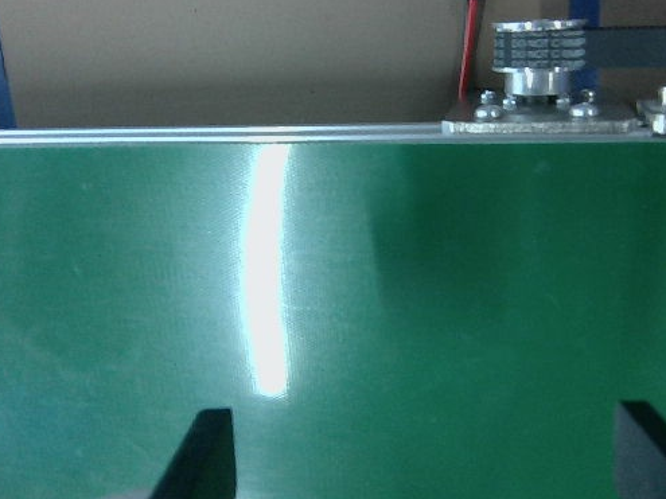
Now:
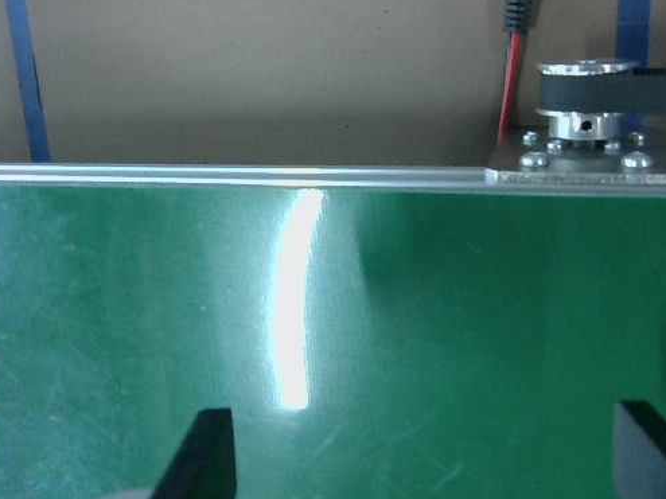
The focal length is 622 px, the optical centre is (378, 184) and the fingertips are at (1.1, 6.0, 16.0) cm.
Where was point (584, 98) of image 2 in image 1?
[537, 54]
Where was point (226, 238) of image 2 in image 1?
[197, 201]
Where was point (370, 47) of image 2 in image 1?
[334, 13]
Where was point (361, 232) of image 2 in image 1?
[327, 188]
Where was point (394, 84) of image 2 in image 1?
[357, 48]
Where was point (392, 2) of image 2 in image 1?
out of view
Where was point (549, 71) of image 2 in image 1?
[504, 29]
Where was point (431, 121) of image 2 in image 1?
[393, 85]
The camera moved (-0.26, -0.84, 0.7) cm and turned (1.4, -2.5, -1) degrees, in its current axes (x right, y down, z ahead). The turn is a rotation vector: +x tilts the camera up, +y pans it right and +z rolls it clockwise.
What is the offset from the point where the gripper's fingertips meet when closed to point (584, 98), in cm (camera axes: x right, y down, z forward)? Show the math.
Same point in image 1: (537, 54)
Lens distortion: small
With the camera's turn undone = (537, 54) rotated by (-1.4, 2.5, 1) degrees = (568, 71)
Parallax in y = 71 − 98 = -27 px
Pixels from centre = 71 − 184 = -113 px
Depth = (focal length × move down − pixels from centre × move ahead) / parallax = (622 × (-0.84) − (-113) × 0.7) / (-27) = (-522.48 − (-79.1)) / (-27) = -443.38 / (-27) = 16.4 cm
Right of the camera = (x − centre x) × depth / focal length = (584 − 378) × 16.4 / 622 = 5.4 cm
Down from the camera = (y − centre y) × depth / focal length = (98 − 184) × 16.4 / 622 = -2.3 cm
From the fingertips = (right, down, depth) − fingertips = (5.4, -2.3, 16.4) − (1.1, 6.0, 16.0) = (4.3, -8.3, 0.4) cm
Would closing now pinch that exact spot? no
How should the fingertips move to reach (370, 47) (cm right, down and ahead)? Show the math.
Same point in image 1: (334, 13)
Lens distortion: small
With the camera's turn undone = (334, 13) rotated by (-1.4, 2.5, 1) degrees = (364, 29)
Parallax in y = 29 − 47 = -18 px
Pixels from centre = 29 − 184 = -155 px
Depth = (focal length × move down − pixels from centre × move ahead) / parallax = (622 × (-0.84) − (-155) × 0.7) / (-18) = (-522.48 − (-108.5)) / (-18) = -413.98 / (-18) = 23.0 cm
Right of the camera = (x − centre x) × depth / focal length = (370 − 378) × 23.0 / 622 = -0.3 cm
Down from the camera = (y − centre y) × depth / focal length = (47 − 184) × 23.0 / 622 = -5.1 cm
From the fingertips = (right, down, depth) − fingertips = (-0.3, -5.1, 23.0) − (1.1, 6.0, 16.0) = (-1.4, -11.1, 7.0) cm
Would closing now pinch that exact spot? no
